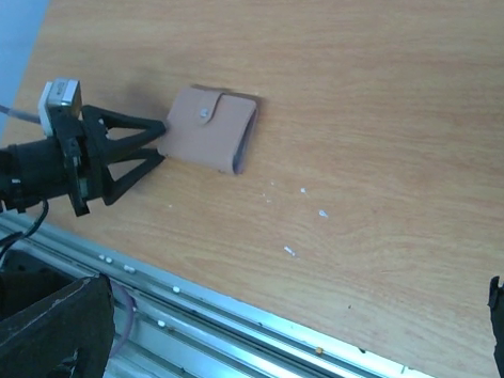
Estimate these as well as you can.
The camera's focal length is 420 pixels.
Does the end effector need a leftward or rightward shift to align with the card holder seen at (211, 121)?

Hmm, left.

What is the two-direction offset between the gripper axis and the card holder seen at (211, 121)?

Move 92 mm left and 89 mm down.

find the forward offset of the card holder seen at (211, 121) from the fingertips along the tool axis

330 mm from the fingertips.

